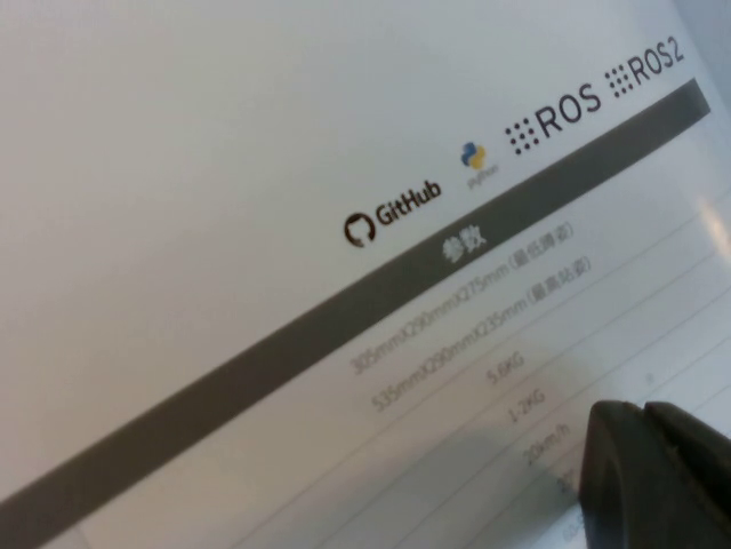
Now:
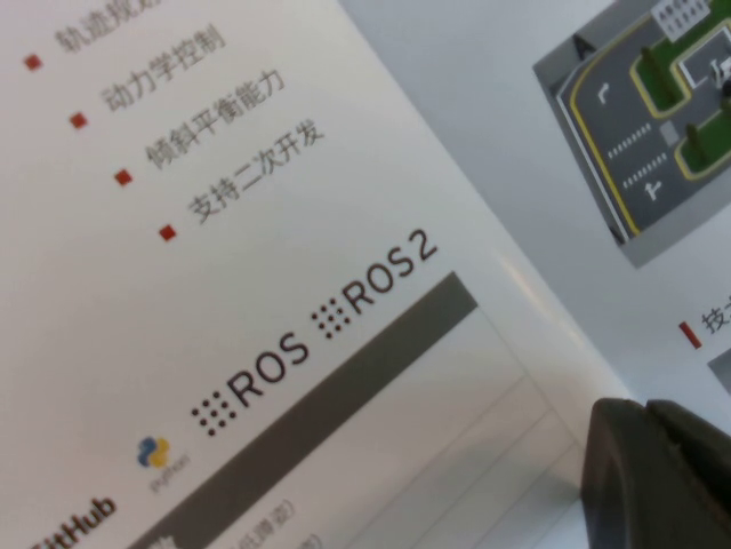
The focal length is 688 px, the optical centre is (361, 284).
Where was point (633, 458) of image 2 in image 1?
on the gripper
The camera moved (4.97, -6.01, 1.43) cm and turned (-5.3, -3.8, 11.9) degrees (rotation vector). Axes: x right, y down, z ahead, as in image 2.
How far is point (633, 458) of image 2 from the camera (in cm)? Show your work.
In image 1: it moves with the camera, so can't triangulate
Estimated depth ≈ 9.0 cm
